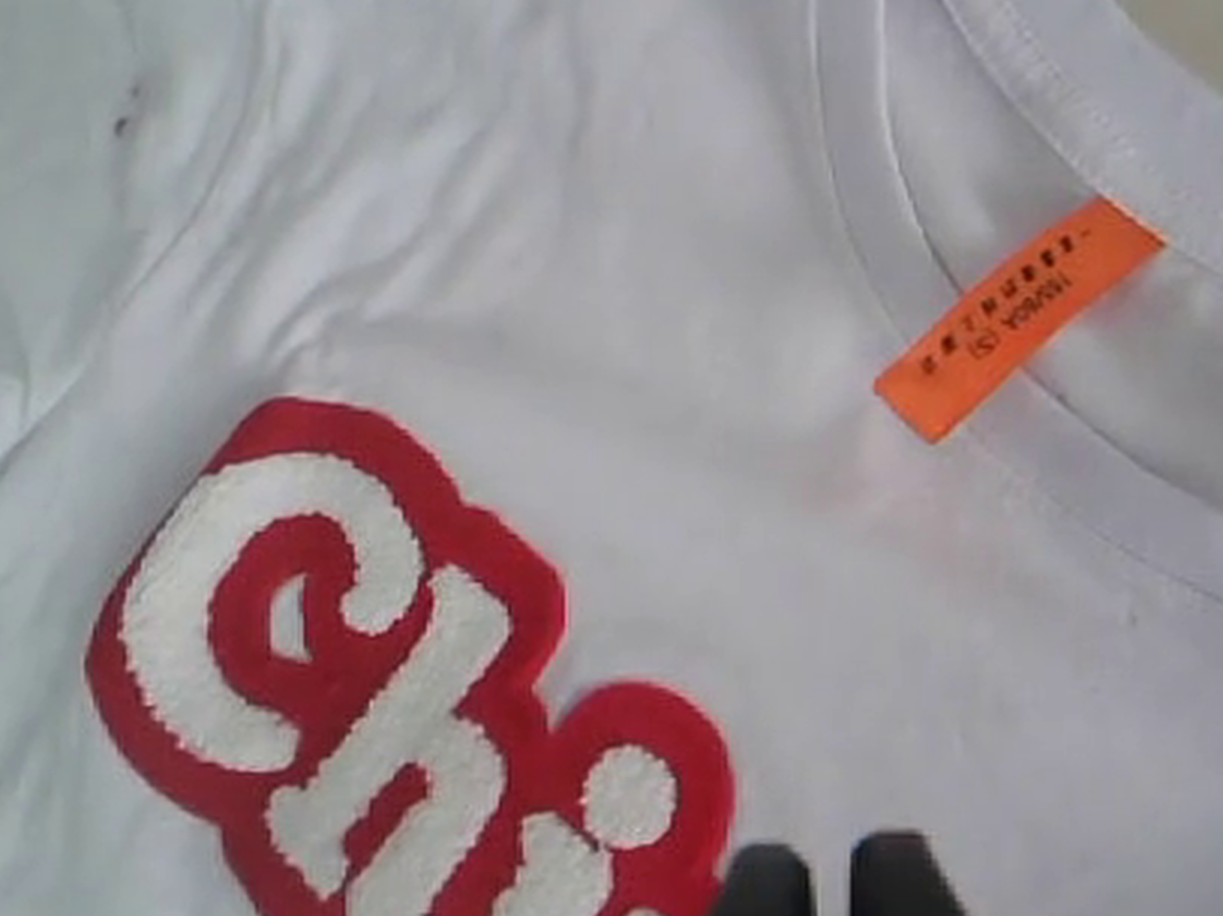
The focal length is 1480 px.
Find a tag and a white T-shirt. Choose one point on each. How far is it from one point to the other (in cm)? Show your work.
Tag: pixel (1089, 250), depth ≈ 24.1 cm
White T-shirt: pixel (410, 536), depth ≈ 29.0 cm
Gap in the image plane ≈ 13.2 cm
Depth gap = 29.0 - 24.1 = 4.9 cm
Total distance = √(gap in the image plane² + depth gap²) = √(13.2² + 4.9²) = 14.1 cm
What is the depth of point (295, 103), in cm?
32.4
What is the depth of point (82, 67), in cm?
35.5
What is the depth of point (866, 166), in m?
0.261
